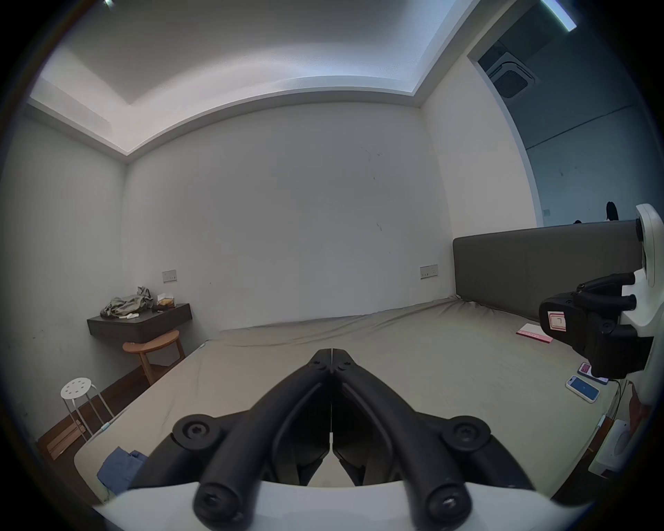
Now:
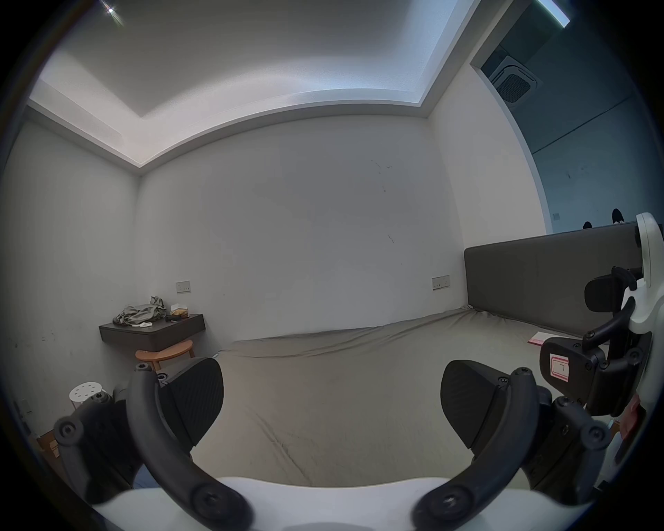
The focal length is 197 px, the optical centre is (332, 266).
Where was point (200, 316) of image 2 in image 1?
[187, 306]
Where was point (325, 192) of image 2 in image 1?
[314, 178]
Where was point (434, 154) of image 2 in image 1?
[425, 144]
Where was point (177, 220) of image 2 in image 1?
[164, 208]
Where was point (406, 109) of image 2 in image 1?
[399, 98]
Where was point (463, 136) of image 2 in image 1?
[455, 127]
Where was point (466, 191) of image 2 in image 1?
[456, 181]
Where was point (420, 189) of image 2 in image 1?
[410, 178]
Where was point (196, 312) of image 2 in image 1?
[183, 301]
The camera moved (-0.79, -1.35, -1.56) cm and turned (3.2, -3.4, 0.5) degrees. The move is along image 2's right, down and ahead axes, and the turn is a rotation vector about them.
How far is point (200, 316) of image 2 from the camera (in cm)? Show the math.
In image 1: (187, 306)
Lens distortion: too large to triangulate
Depth by eye ≈ 138.4 cm
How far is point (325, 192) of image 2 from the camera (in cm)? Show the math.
In image 1: (314, 178)
Lens distortion: small
Corrected for the turn = (314, 178) rotated by (-3.2, 3.4, -0.5) degrees = (325, 191)
Shift in y = 191 − 192 = -1 px, too small to triangulate
Depth by eye ≈ 144.6 cm
